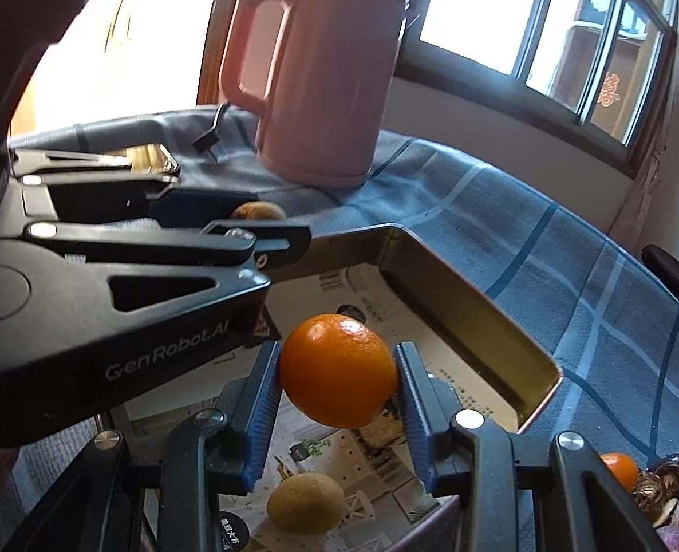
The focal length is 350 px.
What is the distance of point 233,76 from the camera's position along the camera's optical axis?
317 millimetres

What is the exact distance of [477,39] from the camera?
1.031m

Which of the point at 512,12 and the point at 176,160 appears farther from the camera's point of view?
the point at 512,12

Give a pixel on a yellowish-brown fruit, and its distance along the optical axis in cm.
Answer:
(305, 503), 10.4 cm

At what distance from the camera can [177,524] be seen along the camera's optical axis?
0.148 feet

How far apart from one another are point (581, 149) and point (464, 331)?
1717 mm

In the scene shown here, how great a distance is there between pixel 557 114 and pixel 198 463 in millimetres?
1777

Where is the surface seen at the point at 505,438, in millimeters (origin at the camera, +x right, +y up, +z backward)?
(38, -37, -67)

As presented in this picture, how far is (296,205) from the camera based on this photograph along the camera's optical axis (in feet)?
1.035

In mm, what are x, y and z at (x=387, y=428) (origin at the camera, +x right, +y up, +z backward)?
(21, -65, -139)

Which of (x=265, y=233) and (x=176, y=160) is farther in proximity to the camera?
(x=176, y=160)

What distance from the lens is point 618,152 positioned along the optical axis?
4.845 feet

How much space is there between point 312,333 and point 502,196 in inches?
13.29

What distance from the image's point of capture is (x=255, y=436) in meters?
0.076

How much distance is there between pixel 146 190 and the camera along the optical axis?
0.396ft

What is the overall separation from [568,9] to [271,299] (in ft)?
5.792

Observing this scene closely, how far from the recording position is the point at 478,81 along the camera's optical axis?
43.32 inches

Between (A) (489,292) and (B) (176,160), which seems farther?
(B) (176,160)
